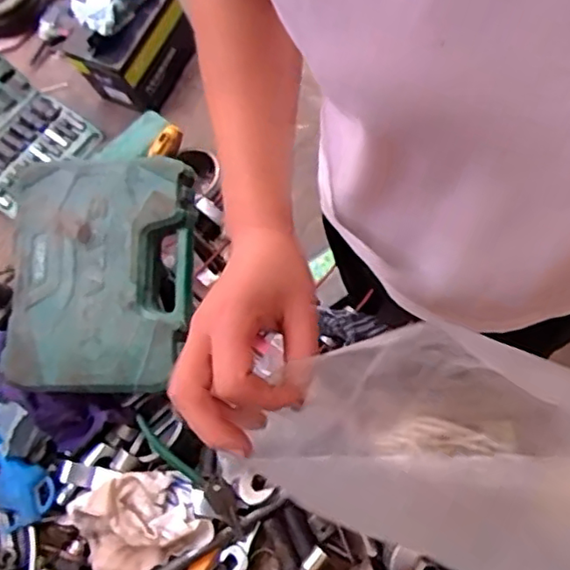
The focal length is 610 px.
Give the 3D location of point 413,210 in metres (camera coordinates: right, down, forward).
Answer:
(0.076, -0.044, 0.346)

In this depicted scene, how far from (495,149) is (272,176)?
198mm

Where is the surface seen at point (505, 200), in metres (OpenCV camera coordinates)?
(0.109, -0.042, 0.287)

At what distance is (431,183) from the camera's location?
30.3 centimetres

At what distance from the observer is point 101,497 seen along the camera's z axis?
68.3 cm

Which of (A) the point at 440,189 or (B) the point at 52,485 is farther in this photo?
(B) the point at 52,485

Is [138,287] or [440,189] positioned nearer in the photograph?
[440,189]

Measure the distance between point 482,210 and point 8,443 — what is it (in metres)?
0.601

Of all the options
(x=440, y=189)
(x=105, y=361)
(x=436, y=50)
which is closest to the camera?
(x=436, y=50)

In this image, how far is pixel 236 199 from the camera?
417 mm

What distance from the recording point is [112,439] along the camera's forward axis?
28.27 inches

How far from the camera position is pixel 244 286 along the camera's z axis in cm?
37.1

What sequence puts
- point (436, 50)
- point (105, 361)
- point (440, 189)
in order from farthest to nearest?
point (105, 361) → point (440, 189) → point (436, 50)

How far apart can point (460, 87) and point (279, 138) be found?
8.45 inches

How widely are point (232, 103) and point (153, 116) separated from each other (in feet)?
3.591

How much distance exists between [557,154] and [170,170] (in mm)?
491

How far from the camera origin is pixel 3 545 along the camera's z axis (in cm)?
70.8

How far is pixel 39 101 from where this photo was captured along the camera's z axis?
170.9 cm

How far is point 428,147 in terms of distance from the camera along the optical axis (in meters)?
0.272

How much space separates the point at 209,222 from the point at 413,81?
0.592m

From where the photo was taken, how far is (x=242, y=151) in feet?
1.385

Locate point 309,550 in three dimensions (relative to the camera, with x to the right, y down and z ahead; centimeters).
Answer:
(2.8, 26.7, 64.5)

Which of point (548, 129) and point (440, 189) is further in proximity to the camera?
point (440, 189)
